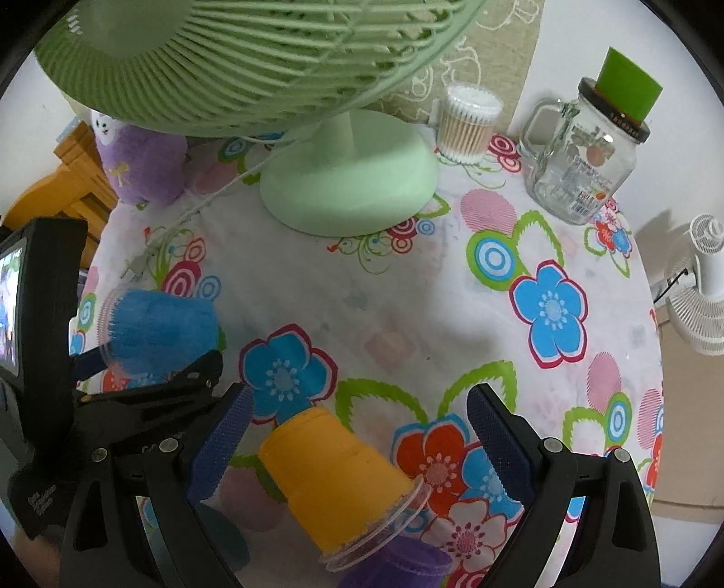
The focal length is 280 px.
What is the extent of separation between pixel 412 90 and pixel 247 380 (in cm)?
33.4

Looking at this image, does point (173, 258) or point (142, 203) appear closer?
point (173, 258)

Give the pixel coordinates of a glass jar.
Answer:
(584, 163)

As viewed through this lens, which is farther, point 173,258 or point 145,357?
point 173,258

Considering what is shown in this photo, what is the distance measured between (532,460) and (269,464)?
0.421 ft

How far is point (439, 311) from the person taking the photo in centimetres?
19.9

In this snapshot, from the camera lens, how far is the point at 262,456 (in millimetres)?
134

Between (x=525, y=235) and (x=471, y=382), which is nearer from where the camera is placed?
(x=471, y=382)

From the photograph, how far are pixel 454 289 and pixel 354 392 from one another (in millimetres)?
106

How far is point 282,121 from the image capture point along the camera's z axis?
4.46 inches

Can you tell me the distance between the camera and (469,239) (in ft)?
0.713

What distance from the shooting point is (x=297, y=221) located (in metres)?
0.225

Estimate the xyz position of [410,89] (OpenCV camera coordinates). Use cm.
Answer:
(5.6, -24.5, 23.5)

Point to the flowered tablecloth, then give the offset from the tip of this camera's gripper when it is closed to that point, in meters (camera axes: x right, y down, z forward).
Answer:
(407,294), offset (0.034, -0.047, 0.076)

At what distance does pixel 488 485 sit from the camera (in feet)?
0.509

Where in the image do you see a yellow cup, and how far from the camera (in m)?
(339, 480), 0.115 m

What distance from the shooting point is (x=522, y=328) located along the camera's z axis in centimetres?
19.0

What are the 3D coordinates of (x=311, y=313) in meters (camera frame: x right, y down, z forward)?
(-0.036, 0.003, 0.205)

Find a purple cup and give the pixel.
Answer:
(398, 566)

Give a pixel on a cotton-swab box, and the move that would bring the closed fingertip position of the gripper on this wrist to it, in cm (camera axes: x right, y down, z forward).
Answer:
(466, 125), offset (9.7, -20.6, 7.2)

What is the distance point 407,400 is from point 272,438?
0.093m

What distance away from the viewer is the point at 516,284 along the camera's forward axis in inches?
7.96
